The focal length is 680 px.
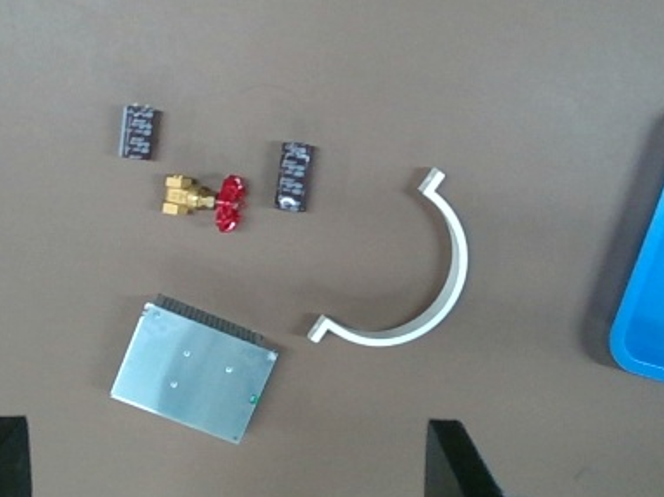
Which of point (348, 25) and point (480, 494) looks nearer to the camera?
point (480, 494)

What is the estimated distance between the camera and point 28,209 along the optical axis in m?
0.611

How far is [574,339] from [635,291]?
0.077m

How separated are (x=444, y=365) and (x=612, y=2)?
37.9cm

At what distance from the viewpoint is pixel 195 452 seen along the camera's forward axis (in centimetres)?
67.9

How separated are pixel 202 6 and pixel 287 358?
13.58 inches

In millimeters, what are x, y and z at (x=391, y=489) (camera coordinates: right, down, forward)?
(59, 244, 710)

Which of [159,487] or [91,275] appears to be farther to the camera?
[159,487]

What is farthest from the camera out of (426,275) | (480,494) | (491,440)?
(491,440)

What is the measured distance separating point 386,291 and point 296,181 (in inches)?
5.70

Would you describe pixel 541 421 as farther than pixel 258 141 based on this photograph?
Yes

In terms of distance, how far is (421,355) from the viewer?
68.4 centimetres

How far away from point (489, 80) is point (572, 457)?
0.392m

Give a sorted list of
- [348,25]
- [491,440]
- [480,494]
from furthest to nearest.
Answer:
[491,440], [348,25], [480,494]

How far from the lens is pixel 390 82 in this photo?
0.625 metres

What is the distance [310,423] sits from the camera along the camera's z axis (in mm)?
686

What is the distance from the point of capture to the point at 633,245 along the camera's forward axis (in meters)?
0.684

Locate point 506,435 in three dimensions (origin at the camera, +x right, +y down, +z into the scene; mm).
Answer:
(174, 187, 712)

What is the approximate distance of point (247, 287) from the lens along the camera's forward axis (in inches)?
25.60

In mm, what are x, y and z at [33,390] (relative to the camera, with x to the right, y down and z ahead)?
(-293, 140, 647)

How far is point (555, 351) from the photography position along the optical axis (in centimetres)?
69.9

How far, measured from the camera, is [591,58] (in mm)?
641

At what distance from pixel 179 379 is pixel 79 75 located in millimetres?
295
